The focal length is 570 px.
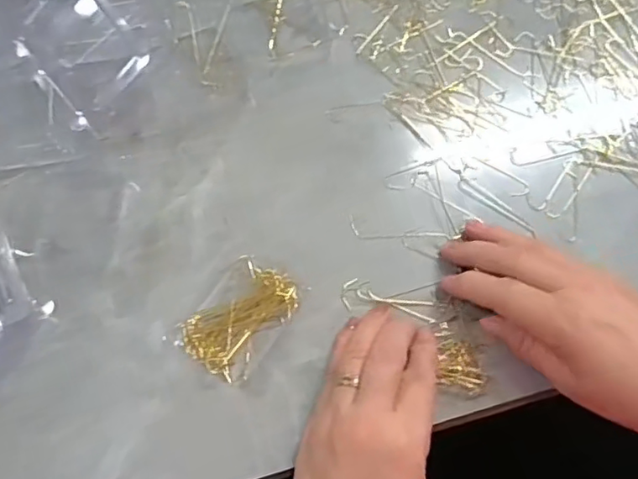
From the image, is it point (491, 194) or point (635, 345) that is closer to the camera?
point (635, 345)

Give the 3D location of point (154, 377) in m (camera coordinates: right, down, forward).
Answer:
(-0.100, 0.083, 0.347)

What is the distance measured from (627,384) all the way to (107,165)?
13.42 inches

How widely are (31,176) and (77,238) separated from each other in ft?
0.18

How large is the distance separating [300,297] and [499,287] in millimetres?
120

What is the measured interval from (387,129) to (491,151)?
0.243ft

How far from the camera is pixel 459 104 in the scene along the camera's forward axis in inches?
16.34

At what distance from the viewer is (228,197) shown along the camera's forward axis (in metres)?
0.39

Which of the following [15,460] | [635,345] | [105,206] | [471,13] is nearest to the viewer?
[635,345]

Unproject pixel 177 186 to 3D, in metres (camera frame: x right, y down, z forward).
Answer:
(-0.097, -0.036, 0.391)

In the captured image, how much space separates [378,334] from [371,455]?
0.224 feet

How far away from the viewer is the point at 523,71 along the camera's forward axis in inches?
16.77

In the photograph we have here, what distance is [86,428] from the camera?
33.9 cm

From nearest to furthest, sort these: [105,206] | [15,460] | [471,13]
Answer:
[15,460], [105,206], [471,13]

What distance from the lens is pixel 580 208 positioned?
38.4 centimetres

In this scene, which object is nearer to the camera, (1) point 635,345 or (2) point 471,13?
(1) point 635,345

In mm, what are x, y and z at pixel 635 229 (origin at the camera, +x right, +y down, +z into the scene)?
(211, -7, 384)

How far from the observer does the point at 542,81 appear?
0.42 m

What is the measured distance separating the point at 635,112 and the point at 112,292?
1.263ft

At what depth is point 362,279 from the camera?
0.37 meters

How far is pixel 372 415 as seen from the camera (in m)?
0.30

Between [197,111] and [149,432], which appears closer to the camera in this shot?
[149,432]

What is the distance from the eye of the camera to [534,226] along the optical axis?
37.9 centimetres
